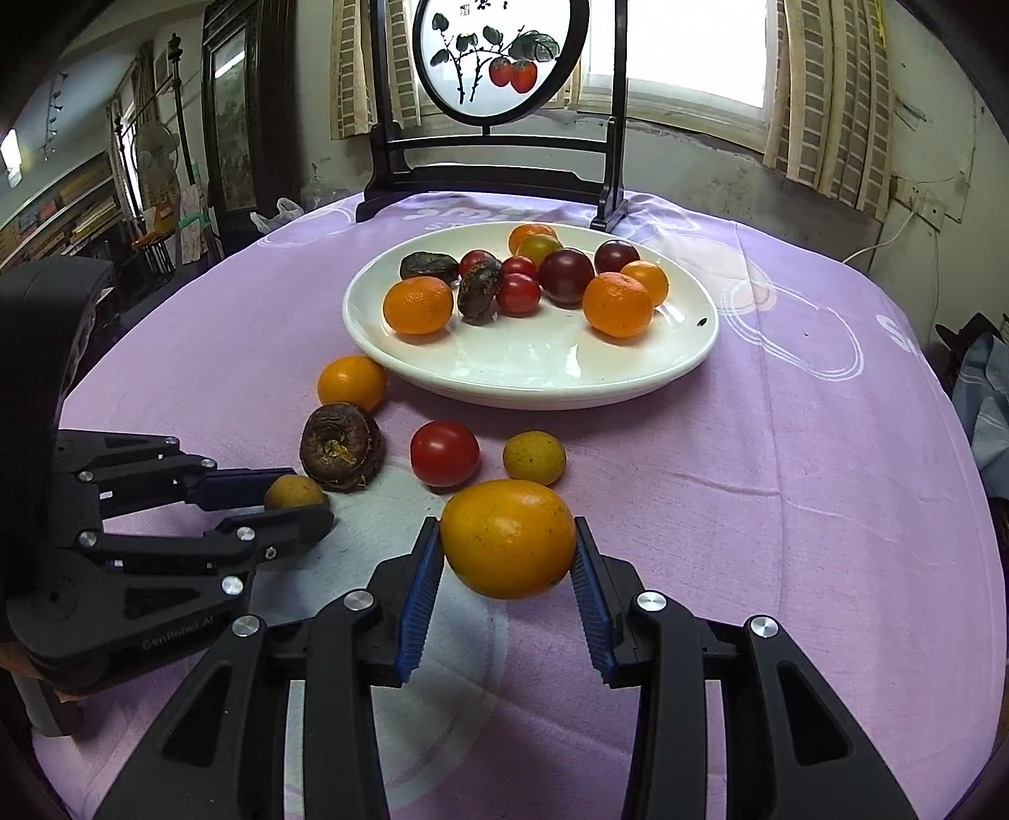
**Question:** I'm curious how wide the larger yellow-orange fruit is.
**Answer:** 3.7 centimeters

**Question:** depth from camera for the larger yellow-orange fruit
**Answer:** 9.6 centimeters

